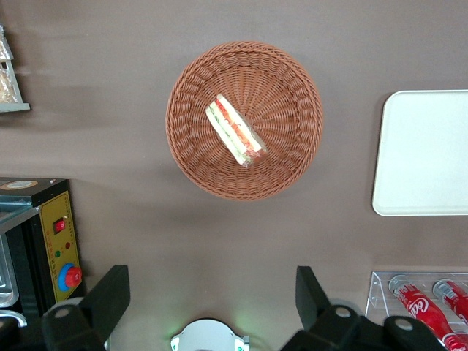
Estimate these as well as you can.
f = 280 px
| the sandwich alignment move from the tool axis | Right 0.4 inches / up 3.1 inches. |
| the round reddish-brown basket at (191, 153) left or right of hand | Left. |
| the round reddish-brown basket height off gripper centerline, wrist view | Up 1.3 inches. |
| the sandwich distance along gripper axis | 13.6 inches. |
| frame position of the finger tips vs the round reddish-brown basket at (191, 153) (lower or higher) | Lower. |
